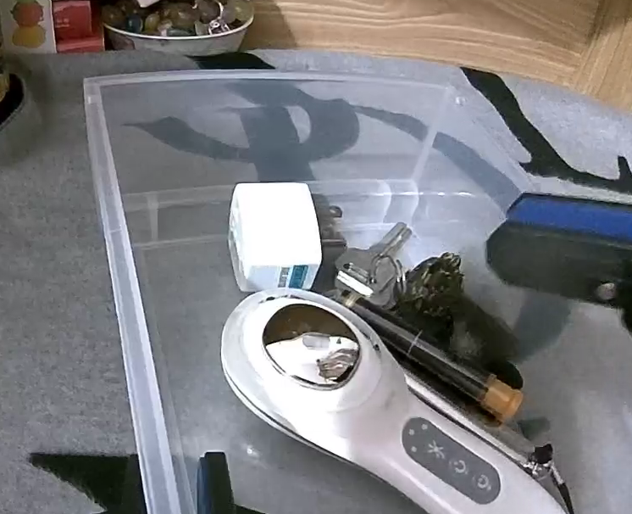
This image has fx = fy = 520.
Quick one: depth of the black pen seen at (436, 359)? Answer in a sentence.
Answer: The black pen seen at (436, 359) appears at a camera distance of 6.9 inches.
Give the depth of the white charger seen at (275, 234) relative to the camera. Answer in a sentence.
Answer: From the lens, the white charger seen at (275, 234) is about 7.5 inches away.
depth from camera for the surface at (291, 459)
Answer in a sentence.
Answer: The surface at (291, 459) is at a depth of 6.7 inches.
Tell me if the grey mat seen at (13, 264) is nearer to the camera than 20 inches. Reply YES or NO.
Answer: YES
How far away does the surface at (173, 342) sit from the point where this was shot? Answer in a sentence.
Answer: The scene depth at the surface at (173, 342) is 7.5 inches.
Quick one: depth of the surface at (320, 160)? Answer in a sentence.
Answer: Along the camera's viewing axis, the surface at (320, 160) is 9.3 inches out.
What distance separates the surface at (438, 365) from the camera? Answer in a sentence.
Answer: The picture puts the surface at (438, 365) at a depth of 6.9 inches.
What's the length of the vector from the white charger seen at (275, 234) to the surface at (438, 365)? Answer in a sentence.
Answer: Measured point to point, the white charger seen at (275, 234) and the surface at (438, 365) are 2.9 inches apart.
